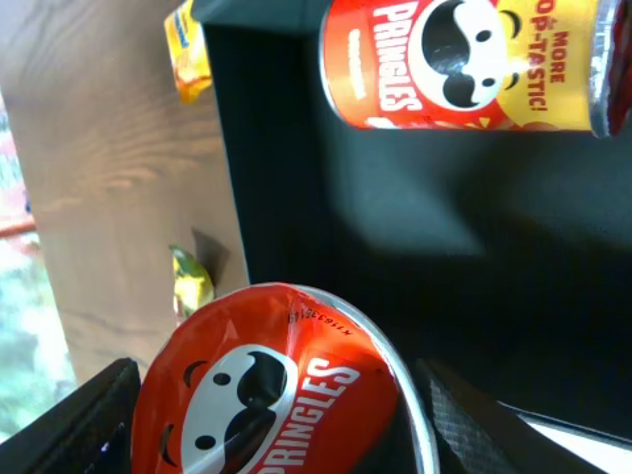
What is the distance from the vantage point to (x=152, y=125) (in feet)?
1.343

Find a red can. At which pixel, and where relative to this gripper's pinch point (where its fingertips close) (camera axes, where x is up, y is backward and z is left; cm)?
(458,66), offset (8.8, -4.4, -5.5)

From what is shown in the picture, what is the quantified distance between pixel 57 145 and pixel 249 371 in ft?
2.129

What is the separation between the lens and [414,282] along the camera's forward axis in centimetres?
25.7

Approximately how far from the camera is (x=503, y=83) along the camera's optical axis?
0.134m

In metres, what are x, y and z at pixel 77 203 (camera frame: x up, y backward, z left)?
(0.049, -0.590, 0.350)

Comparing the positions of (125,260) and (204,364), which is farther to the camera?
(125,260)

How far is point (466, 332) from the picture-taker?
0.790 ft

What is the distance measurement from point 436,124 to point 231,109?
0.112 metres

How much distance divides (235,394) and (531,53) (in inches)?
4.74

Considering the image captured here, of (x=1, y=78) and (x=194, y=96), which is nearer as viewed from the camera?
(x=194, y=96)

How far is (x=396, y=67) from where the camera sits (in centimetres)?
15.0

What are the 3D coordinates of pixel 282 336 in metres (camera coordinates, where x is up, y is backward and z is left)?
(-0.020, -0.088, 0.007)

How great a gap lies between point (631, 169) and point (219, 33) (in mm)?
193

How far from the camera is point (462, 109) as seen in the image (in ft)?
0.482

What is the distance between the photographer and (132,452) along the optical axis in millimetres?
68

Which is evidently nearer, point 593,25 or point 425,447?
point 425,447

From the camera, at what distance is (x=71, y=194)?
599mm
